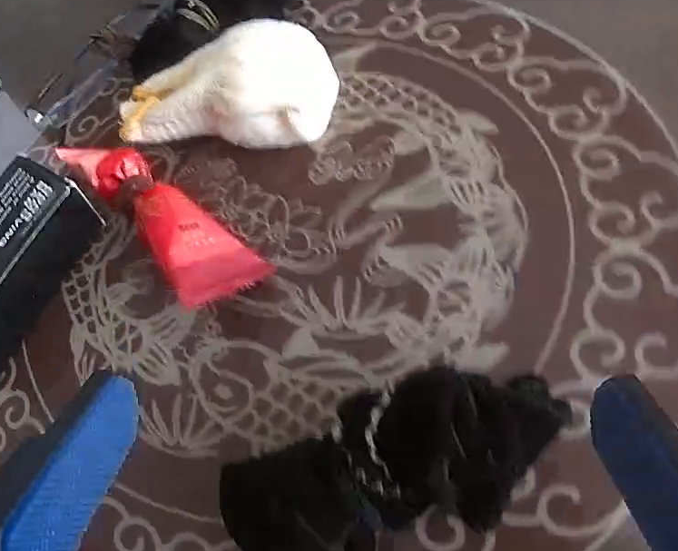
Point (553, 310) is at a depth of 174 millimeters.
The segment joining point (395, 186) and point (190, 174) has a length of 94 millimeters.
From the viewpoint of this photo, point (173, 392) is 195 millimeters away.
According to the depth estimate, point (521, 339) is 173 millimeters from the camera.
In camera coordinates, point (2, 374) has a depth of 217 millimeters.
